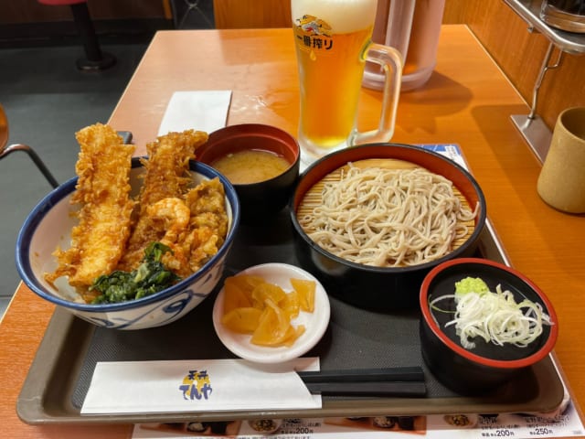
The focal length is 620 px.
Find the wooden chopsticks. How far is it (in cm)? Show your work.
Location: (367, 381)
Opposite edges: (303, 380), (424, 382)
Size in the image = √((424 - 303)² + (382 - 380)²) = 121 px
True size ≈ 8.8 cm
Depth = focal length × true size / size in the image = 620 × 8.8 / 121 = 45.1 cm
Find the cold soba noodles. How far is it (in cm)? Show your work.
Location: (387, 215)
Opposite edges: (297, 213), (473, 219)
Size in the image = √((473 - 297)² + (219 - 213)²) = 176 px
True size ≈ 15.4 cm
Depth = focal length × true size / size in the image = 620 × 15.4 / 176 = 54.2 cm
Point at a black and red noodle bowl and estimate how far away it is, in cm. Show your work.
Location: (379, 277)
Opposite edges: (326, 286), (454, 162)
Size in the image = √((454 - 326)² + (286 - 162)²) = 178 px
True size ≈ 14.2 cm
Depth = focal length × true size / size in the image = 620 × 14.2 / 178 = 49.5 cm
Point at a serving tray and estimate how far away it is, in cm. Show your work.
Location: (199, 341)
Opposite edges: (35, 359), (550, 359)
Size in the image = 550 - 35 = 515 px
True size ≈ 39.6 cm
Depth = focal length × true size / size in the image = 620 × 39.6 / 515 = 47.7 cm
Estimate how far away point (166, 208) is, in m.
0.491
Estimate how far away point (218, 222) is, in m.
0.496
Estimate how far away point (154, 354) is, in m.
0.476
